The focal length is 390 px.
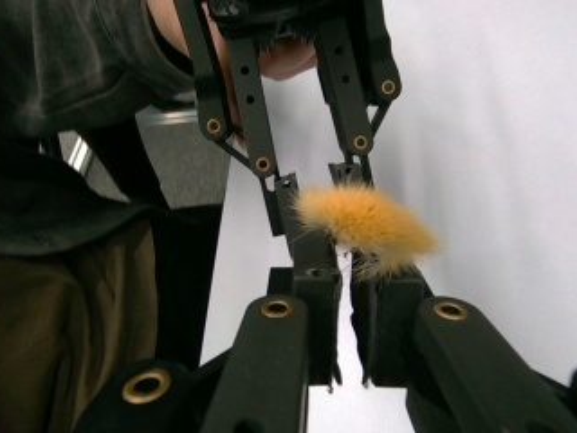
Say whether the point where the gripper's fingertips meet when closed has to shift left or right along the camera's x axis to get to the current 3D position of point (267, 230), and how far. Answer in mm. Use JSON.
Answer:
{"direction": "left", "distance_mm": 27}

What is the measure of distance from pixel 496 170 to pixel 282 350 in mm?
265

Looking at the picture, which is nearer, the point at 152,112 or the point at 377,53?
the point at 377,53

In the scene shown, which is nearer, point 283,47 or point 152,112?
point 283,47

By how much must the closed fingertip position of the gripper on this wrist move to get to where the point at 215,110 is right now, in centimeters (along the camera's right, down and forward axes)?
(-3.9, -4.5, 3.2)

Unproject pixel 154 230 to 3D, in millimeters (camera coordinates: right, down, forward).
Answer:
(-154, 16, 456)

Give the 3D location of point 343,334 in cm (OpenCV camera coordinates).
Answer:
(3.4, 7.3, 24.0)

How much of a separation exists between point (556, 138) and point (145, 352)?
0.386m

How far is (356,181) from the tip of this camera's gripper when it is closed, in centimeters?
5.1

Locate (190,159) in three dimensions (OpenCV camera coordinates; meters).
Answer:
(-0.293, -0.170, 1.182)

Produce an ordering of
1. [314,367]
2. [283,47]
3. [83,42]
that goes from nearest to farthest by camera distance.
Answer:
[314,367] < [283,47] < [83,42]

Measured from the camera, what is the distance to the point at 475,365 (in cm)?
5.5

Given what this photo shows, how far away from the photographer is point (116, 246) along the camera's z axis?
41.2cm

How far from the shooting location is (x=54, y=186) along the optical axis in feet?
1.378

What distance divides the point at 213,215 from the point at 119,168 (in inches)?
6.04

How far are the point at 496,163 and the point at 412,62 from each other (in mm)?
125

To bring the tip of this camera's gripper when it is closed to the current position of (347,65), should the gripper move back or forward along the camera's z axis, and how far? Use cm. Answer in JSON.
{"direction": "forward", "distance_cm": 3.3}

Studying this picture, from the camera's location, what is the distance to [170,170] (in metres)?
1.180

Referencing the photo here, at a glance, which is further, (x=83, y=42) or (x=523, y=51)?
(x=523, y=51)

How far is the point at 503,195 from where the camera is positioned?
0.262m

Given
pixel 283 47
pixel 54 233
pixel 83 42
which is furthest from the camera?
pixel 54 233

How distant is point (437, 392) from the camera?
63 mm

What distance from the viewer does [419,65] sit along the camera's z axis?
33.8cm

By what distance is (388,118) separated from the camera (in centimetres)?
31.7

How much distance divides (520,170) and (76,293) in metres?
0.381

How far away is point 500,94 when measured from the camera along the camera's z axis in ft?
0.998

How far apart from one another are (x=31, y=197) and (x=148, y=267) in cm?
13.2
